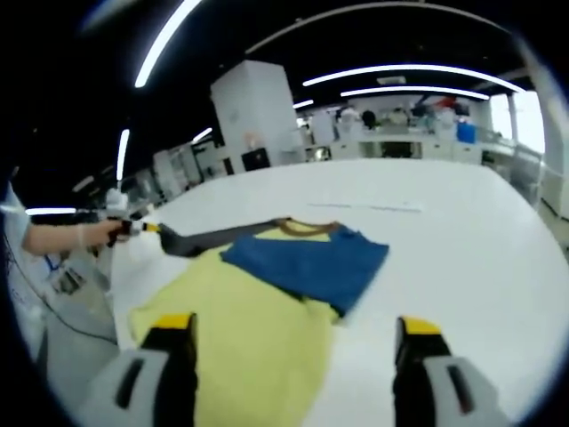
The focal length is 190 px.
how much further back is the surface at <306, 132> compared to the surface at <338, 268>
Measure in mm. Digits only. 2223
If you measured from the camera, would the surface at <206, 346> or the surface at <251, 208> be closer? surface at <206, 346>
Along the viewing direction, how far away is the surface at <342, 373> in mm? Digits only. 134
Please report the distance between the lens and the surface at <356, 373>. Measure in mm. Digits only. 129
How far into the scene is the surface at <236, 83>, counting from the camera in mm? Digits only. 2219
